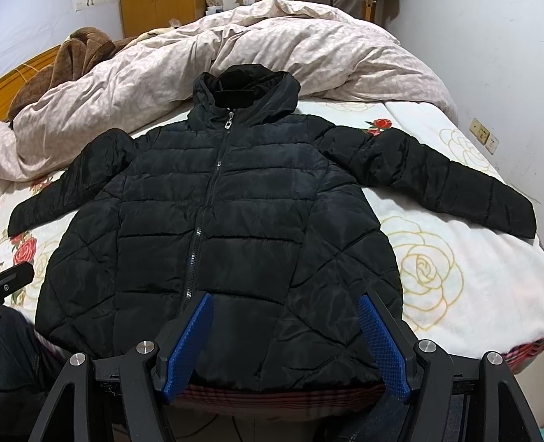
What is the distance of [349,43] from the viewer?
58.3 centimetres

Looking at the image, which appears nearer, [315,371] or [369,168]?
[315,371]

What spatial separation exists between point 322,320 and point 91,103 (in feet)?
2.449

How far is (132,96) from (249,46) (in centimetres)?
35.5

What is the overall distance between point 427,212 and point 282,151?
11.00 inches

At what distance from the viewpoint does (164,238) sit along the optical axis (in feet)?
1.078

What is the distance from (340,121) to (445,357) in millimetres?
628

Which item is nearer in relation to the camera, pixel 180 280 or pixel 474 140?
pixel 180 280

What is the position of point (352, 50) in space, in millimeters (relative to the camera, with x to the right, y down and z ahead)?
(225, -494, 583)

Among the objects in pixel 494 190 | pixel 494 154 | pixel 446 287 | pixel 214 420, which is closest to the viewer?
pixel 446 287

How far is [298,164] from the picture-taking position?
42.7cm

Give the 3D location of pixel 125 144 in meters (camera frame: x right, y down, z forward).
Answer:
(-0.314, -0.166, 0.459)

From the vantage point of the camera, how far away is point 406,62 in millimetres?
588

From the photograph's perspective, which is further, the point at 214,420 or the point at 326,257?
the point at 214,420

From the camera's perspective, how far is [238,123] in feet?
1.749

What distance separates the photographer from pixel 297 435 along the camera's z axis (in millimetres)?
450

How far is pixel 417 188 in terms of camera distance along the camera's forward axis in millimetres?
368

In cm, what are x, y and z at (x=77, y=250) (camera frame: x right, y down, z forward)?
(-29.7, 4.1, 29.9)

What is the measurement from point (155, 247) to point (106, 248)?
88 millimetres

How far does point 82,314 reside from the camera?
247 mm

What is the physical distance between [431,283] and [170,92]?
763 millimetres

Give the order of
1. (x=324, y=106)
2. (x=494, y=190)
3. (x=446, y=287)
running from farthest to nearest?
(x=324, y=106) > (x=494, y=190) > (x=446, y=287)

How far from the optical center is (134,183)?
0.413 meters
